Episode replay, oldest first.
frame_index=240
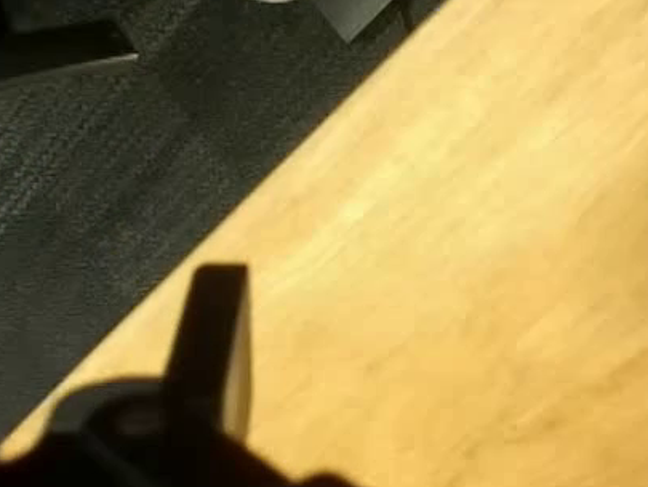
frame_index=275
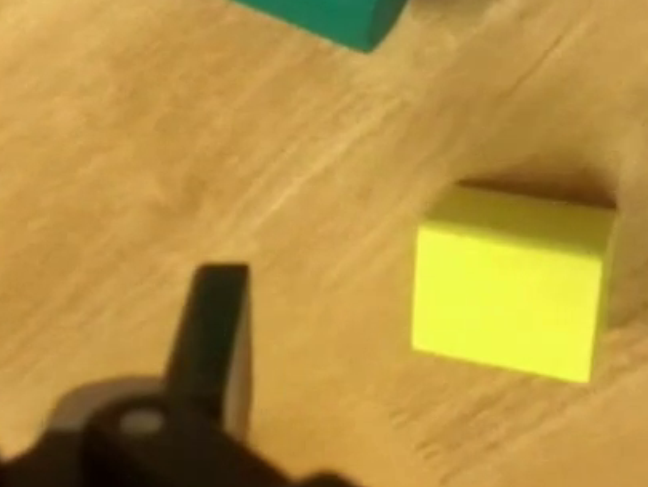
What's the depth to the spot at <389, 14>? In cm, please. 20.1 centimeters
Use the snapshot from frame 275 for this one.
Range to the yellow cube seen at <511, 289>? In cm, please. 21.4 centimeters
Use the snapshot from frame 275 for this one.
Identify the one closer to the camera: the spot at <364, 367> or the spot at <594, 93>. The spot at <594, 93>
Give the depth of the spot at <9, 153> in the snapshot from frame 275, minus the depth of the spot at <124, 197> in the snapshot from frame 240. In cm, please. -95.6 centimeters
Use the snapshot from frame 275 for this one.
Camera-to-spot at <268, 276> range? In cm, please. 26.7 centimeters
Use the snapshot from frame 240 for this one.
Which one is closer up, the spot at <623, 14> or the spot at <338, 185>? The spot at <623, 14>
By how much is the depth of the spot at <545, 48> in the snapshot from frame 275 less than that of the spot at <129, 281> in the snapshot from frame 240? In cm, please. 104.2 centimeters
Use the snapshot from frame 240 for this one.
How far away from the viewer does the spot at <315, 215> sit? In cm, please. 24.9 centimeters
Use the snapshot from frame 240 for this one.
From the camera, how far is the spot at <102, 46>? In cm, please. 41.2 centimeters
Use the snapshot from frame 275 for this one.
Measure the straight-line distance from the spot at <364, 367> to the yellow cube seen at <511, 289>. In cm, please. 6.5 centimeters
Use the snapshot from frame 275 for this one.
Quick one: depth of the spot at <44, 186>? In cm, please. 27.7 centimeters
